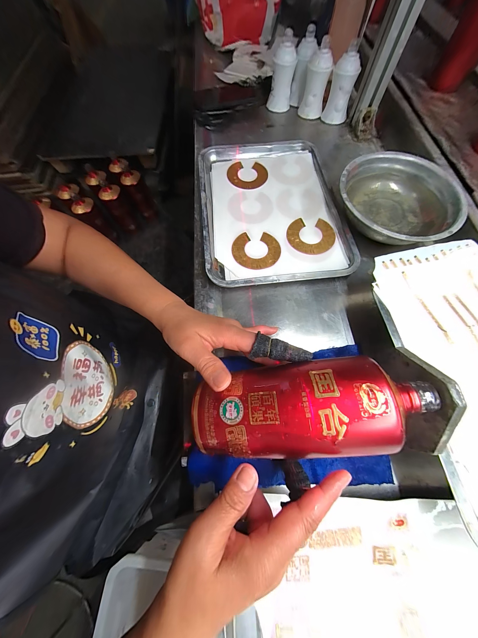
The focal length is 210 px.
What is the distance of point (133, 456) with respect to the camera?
0.272 metres

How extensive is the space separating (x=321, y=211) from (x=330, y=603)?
0.528m

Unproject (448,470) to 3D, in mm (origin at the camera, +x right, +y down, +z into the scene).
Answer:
(203, 148, 201)

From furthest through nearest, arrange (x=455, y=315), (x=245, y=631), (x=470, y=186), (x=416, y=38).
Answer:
1. (x=416, y=38)
2. (x=470, y=186)
3. (x=455, y=315)
4. (x=245, y=631)

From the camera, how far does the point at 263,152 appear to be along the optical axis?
45.8 cm

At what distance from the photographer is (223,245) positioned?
36.8 cm

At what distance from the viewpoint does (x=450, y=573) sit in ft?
0.701

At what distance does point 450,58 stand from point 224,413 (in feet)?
3.021

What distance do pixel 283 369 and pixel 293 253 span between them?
0.240 m

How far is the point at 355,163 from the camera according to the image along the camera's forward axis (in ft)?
1.247

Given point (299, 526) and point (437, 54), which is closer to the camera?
point (299, 526)

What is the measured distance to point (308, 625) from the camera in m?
0.203

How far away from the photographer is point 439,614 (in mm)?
205

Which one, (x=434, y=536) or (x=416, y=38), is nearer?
(x=434, y=536)

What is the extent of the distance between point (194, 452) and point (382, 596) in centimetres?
23.7

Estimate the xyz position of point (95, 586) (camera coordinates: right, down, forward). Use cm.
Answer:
(-52.4, 97.5, 75.4)

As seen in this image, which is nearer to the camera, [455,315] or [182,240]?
[455,315]

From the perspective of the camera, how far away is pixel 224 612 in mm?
134

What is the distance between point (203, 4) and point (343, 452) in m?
1.172

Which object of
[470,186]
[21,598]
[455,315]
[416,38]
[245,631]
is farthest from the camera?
[416,38]

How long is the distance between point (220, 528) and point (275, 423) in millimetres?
79

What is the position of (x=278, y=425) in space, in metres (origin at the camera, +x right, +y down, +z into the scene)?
(0.032, 0.085, 0.166)

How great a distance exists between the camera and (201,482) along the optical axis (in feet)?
0.728
